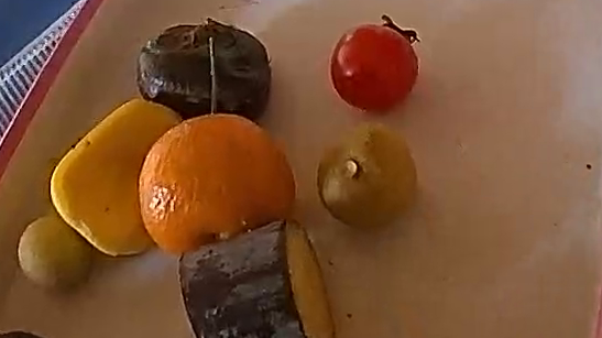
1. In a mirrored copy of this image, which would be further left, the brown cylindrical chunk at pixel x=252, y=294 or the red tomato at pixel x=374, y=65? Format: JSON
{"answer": "the red tomato"}
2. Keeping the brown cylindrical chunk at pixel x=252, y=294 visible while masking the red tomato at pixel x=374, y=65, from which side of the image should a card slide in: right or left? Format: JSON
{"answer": "right"}
